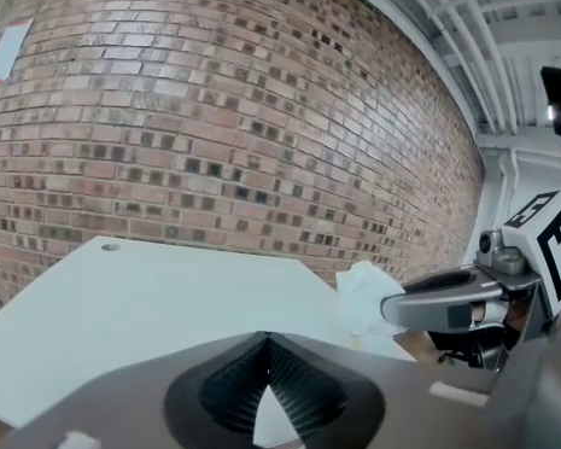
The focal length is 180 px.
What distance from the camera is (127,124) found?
0.44 meters

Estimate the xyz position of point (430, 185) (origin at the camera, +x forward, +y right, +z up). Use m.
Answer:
(1.161, 1.112, 0.311)

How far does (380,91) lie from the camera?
80.9 cm

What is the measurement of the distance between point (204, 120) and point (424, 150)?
1340mm

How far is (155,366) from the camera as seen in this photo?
53 mm

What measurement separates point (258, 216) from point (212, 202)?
0.594 feet

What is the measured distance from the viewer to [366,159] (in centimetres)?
85.1

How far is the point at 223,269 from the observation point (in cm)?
51.0

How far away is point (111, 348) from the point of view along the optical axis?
0.15m

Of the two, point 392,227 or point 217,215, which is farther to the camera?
point 392,227

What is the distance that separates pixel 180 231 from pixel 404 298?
0.65 meters

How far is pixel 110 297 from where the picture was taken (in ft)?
0.79

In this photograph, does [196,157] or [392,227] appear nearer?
[196,157]

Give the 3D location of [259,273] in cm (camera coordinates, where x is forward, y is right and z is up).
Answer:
(55.9, -6.4, -15.5)

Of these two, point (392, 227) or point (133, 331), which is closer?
point (133, 331)

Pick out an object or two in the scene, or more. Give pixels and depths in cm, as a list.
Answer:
- tissue [364,298]: 15.6 cm

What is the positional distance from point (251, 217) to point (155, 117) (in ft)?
1.60

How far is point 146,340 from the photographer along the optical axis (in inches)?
7.69
